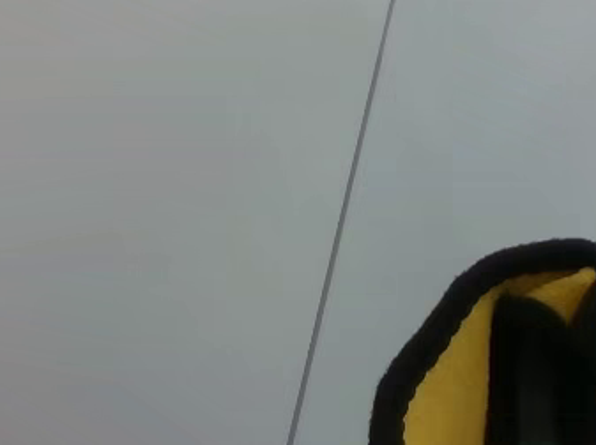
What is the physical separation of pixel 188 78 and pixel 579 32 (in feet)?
1.546

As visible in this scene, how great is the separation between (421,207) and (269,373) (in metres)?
0.184

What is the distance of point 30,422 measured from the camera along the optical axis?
1.559ft

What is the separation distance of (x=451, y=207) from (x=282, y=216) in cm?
17.7

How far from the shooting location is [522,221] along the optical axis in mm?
825

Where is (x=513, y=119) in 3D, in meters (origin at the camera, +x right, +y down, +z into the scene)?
(0.161, -0.078, 0.830)

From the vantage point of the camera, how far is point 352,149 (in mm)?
675

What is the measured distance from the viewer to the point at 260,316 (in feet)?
1.954

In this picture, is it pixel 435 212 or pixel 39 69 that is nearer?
pixel 39 69

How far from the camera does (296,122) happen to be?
633mm

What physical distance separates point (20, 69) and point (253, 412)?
0.740 ft

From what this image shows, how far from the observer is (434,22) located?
75.5cm

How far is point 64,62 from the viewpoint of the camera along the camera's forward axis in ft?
1.656

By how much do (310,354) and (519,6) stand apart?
368 mm

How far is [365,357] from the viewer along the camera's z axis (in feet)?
2.173

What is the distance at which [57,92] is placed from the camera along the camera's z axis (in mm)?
499

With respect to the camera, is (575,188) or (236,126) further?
(575,188)

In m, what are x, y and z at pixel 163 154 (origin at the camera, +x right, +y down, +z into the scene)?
(-0.069, -0.035, 0.548)

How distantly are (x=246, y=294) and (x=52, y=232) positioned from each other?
0.134m

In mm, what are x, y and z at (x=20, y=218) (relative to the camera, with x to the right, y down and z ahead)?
(-125, -2, 478)
